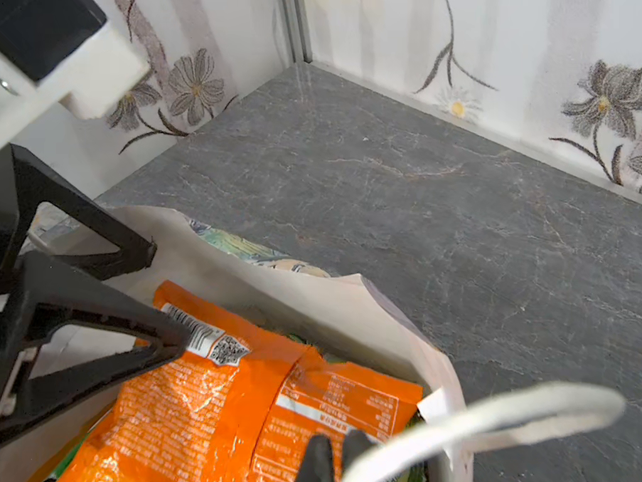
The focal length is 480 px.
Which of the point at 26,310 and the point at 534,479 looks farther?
the point at 534,479

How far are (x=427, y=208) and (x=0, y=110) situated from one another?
0.479 meters

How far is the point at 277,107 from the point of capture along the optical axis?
738 mm

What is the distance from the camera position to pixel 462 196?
0.576 meters

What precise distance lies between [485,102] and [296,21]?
348mm

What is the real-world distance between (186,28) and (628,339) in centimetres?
65.6

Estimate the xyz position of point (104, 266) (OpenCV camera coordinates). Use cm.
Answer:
(-10.9, 1.1, 25.1)

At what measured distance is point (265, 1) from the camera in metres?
0.758

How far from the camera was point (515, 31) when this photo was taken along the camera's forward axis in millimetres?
563

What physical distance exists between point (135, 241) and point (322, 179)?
38.9cm

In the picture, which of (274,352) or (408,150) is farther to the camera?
(408,150)

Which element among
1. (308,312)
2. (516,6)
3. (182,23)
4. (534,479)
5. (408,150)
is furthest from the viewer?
(182,23)

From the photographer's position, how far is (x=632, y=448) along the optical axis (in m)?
0.390

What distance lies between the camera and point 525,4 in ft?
1.754

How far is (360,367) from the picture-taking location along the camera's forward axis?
8.43 inches

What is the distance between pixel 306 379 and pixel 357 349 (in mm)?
31

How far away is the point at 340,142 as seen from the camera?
2.186ft

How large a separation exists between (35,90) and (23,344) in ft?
0.248

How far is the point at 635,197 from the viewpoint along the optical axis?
56.1 centimetres

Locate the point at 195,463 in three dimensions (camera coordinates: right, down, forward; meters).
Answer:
(-0.049, 0.081, 0.202)

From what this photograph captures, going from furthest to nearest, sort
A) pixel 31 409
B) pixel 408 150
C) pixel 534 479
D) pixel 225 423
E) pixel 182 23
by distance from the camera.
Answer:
pixel 182 23
pixel 408 150
pixel 534 479
pixel 225 423
pixel 31 409

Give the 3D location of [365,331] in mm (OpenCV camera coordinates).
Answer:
(20, 36, 216)

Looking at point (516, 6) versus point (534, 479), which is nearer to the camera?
point (534, 479)
